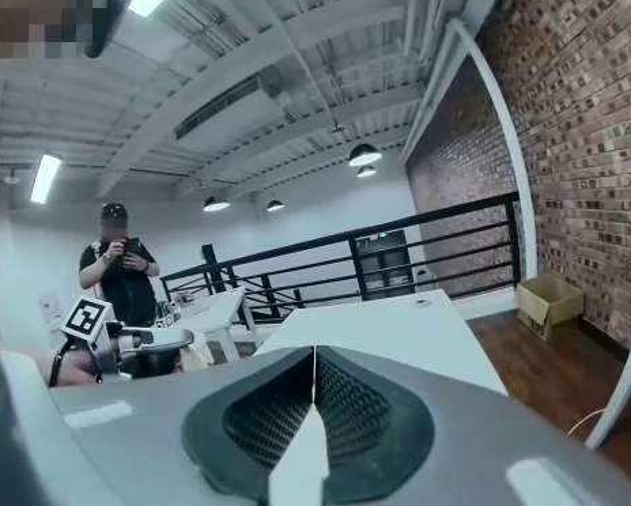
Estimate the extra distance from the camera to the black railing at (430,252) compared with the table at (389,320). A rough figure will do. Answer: ~14 feet
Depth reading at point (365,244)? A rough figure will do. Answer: ~19 feet
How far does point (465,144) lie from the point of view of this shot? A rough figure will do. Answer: ~6 feet
